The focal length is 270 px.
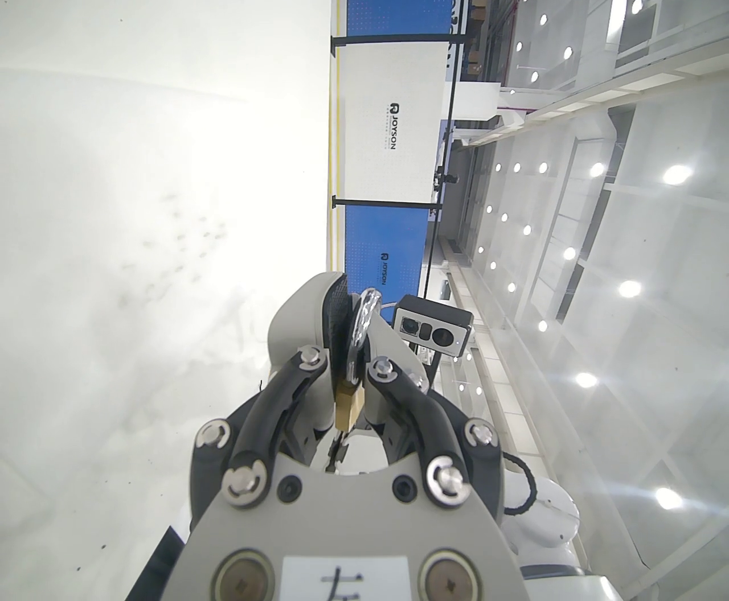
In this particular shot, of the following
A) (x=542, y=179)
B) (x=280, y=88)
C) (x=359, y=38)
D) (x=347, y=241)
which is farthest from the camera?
(x=542, y=179)

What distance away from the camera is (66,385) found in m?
0.14

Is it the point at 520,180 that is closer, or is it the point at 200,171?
the point at 200,171

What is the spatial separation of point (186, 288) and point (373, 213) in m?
3.16

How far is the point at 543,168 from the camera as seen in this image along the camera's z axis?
836.6cm

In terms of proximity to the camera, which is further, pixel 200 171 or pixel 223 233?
pixel 223 233

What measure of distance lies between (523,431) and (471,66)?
13.12 m

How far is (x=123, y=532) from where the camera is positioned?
0.19 meters

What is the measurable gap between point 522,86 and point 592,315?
788.8 cm

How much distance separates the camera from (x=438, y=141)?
2.83m

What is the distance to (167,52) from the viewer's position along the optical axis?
170 mm

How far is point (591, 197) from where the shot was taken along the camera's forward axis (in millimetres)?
6788

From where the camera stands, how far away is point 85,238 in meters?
0.14

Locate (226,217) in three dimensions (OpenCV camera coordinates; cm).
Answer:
(-12.7, -8.3, 26.7)

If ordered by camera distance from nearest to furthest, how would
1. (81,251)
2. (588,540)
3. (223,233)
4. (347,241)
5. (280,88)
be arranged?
(81,251) → (223,233) → (280,88) → (347,241) → (588,540)

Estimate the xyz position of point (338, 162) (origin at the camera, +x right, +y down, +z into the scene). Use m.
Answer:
(-0.184, -1.566, 3.039)

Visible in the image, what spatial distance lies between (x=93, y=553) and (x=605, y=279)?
28.552 ft

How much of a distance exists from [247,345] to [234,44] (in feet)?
1.05

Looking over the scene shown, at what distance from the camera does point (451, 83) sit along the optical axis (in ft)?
8.35

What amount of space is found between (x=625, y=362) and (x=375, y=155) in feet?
22.74

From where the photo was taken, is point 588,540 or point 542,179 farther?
point 542,179

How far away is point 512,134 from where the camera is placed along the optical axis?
974.7 cm

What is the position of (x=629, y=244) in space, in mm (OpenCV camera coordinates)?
(6200, -1279, 5730)
